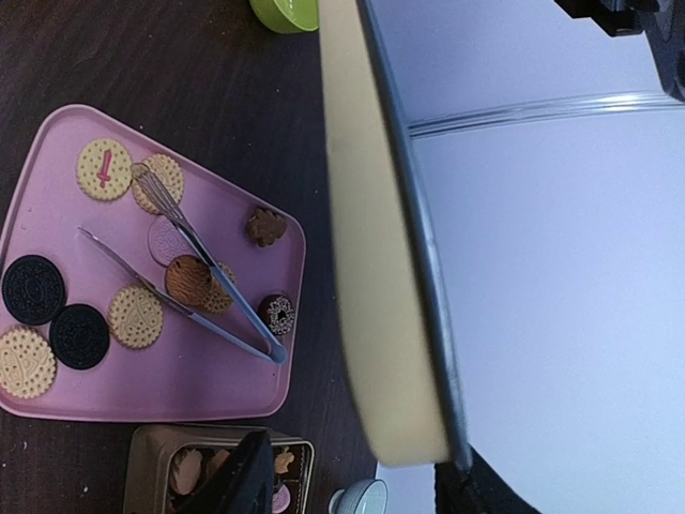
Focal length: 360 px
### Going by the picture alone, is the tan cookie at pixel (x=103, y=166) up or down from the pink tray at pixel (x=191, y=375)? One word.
up

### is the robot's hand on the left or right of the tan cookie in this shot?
right

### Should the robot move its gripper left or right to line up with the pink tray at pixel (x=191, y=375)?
left

